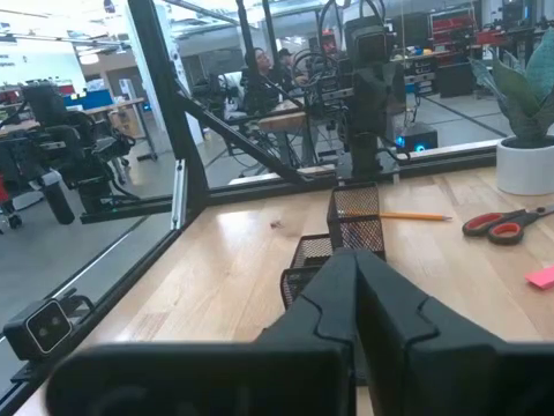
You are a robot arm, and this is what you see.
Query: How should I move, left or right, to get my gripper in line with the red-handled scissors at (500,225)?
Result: Right, judging by the image.
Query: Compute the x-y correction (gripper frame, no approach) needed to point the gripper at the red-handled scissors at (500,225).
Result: Shift 22.1 cm to the right and 13.5 cm down.
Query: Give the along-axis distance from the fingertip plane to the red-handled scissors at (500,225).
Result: Close to 35.1 cm.
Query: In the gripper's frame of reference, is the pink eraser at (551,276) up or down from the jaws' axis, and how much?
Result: For the arm to point straight at the pink eraser at (551,276), its up/down shift in the gripper's own frame is 14.0 cm down.
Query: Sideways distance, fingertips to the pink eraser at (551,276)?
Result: Just about 22.1 cm to the right.
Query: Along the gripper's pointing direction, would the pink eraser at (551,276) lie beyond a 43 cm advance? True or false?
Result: False
